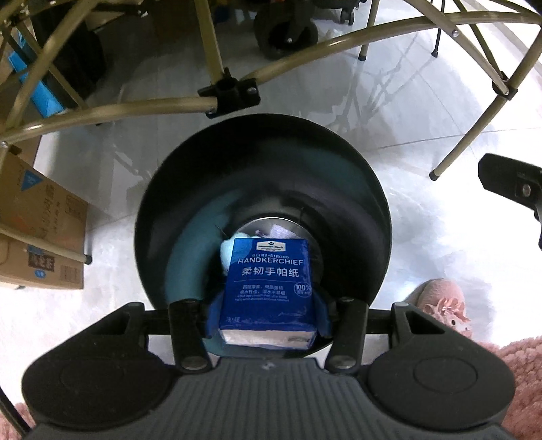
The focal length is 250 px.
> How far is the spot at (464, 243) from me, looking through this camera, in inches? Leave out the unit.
17.8
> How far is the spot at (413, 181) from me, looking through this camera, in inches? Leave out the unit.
19.6
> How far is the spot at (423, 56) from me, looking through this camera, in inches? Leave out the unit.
24.8
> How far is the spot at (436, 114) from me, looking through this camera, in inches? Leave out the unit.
21.7
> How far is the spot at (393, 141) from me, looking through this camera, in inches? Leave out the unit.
20.8
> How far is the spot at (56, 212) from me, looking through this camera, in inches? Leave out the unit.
15.7
